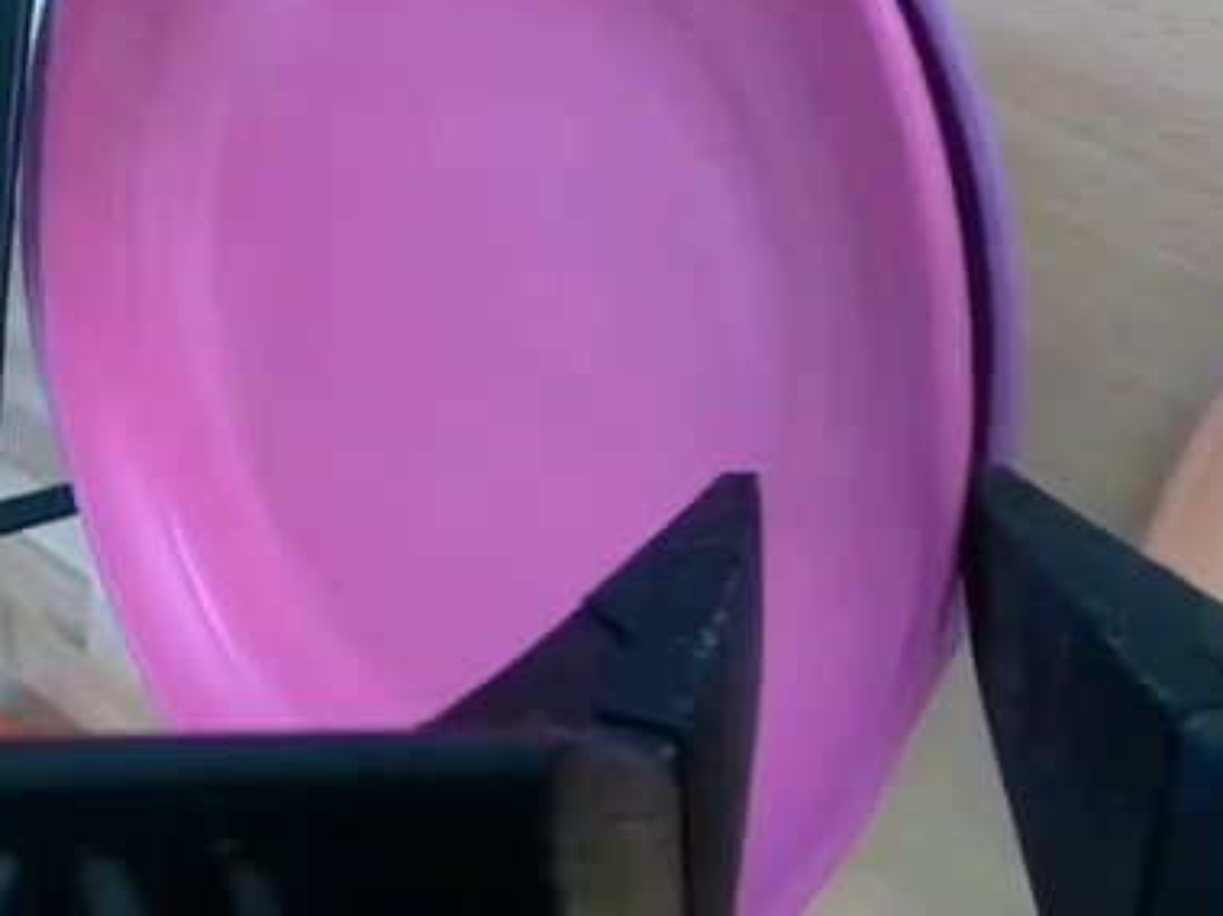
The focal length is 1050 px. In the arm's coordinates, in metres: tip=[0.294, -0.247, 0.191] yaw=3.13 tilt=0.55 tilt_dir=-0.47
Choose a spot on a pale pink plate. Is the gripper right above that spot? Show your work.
Pale pink plate: at (498, 233)
Going straight down, the gripper lands at: (997, 428)
Error right in the image ≈ -0.074 m
Error up in the image ≈ 0.027 m
Image right, in the arm's axes = (cos(yaw), sin(yaw)) = (cos(3.13), sin(3.13)) = (-1.000, 0.012)
Image up, in the arm's axes = (-sin(yaw), cos(yaw)) = (-0.012, -1.000)
Move = error right × image right + error up × image up = -0.074 × (-1.000, 0.012) + 0.027 × (-0.012, -1.000) = (0.074, -0.028) m
Goal = tip + move = (0.294, -0.247) + (0.074, -0.028) = (0.368, -0.275) m
Length of the move = √(0.074² + (-0.028)²) = 0.079 m
Lined up (within 0.02 m)? 0.079 ≥ 0.02, so no
